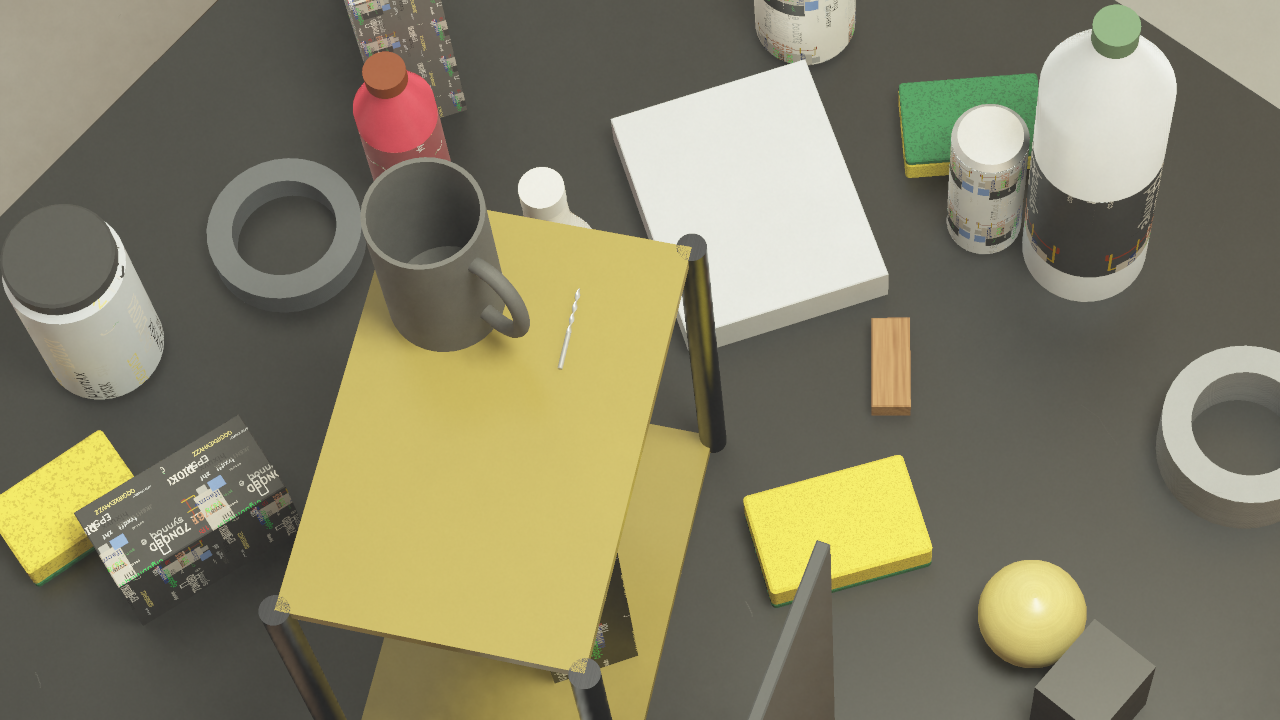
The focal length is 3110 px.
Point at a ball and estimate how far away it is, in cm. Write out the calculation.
Pixel: (1031, 613)
Edges: (993, 650), (1068, 575)
Size in pixels = sqrt((1068 - 993)^2 + (650 - 575)^2) = 106 px
Physical size ≈ 7.1 cm
Distance = focal length * physical size / size in pixels = 3110 * 7.1 / 106 = 208.3 cm
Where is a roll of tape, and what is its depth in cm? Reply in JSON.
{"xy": [267, 189], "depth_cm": 226.2}
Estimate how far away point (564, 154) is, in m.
2.277
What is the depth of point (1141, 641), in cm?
209.7
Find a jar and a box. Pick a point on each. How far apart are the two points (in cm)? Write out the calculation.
Jar: at (81, 301), depth ≈ 208.4 cm
Box: at (755, 199), depth ≈ 221.4 cm
Difference in the image plane ≈ 46.2 cm
Depth difference = 221.4 - 208.4 = 13.0 cm
Total distance = sqrt(difference in the image plane^2 + depth difference^2) = sqrt(46.2^2 + 13.0^2) = 48.0 cm
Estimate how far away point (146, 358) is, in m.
2.199
